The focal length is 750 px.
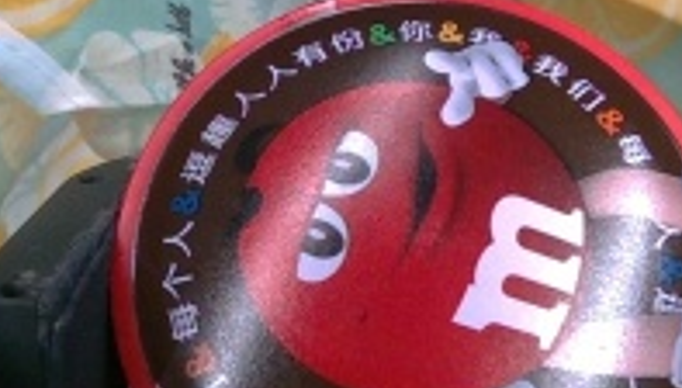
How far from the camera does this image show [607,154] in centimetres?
7.4

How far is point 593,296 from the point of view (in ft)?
0.231

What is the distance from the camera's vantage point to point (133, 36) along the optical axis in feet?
0.438

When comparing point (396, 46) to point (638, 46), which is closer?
point (396, 46)

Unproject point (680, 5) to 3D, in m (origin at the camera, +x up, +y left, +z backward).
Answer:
(0.033, -0.059, -0.129)

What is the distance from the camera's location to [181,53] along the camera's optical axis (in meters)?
0.142

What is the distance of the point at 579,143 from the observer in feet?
0.244

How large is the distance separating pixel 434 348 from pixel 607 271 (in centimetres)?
1.8

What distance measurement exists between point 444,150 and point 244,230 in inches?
0.84

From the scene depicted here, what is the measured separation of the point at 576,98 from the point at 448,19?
0.051ft

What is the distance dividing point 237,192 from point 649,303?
0.134ft

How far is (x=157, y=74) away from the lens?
135 millimetres

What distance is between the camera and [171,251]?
7.4 centimetres

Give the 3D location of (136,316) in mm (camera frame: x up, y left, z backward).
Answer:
(-12, 19, -73)

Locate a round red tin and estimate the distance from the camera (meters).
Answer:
[431, 275], 0.072 meters

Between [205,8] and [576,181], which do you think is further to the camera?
[205,8]

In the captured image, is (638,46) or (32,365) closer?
(32,365)

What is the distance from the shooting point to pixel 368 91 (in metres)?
0.077
